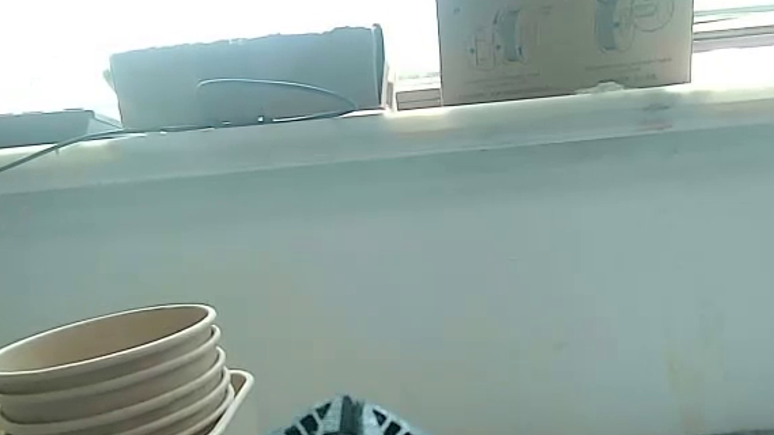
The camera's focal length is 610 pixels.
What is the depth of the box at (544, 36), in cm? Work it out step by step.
True size ≈ 18.7 cm
Edges: (440, 36), (691, 36)
Size in pixels = 691 - 440 = 251 px
Depth = focal length * true size / size in pixels = 610 * 18.7 / 251 = 45.4 cm
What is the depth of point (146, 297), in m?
0.48
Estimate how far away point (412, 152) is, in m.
0.43
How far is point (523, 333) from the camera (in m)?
0.49
